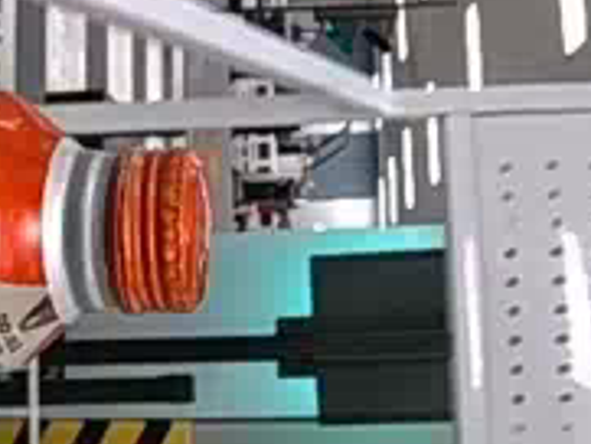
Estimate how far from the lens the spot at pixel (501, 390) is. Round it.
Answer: 0.4 metres
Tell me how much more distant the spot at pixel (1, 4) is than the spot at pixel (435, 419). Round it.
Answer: 1.3 metres
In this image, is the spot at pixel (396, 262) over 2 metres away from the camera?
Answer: Nope
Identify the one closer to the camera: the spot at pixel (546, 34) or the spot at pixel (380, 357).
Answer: The spot at pixel (380, 357)
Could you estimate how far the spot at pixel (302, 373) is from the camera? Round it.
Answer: 1.3 metres
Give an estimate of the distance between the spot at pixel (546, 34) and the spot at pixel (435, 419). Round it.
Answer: 3.8 metres
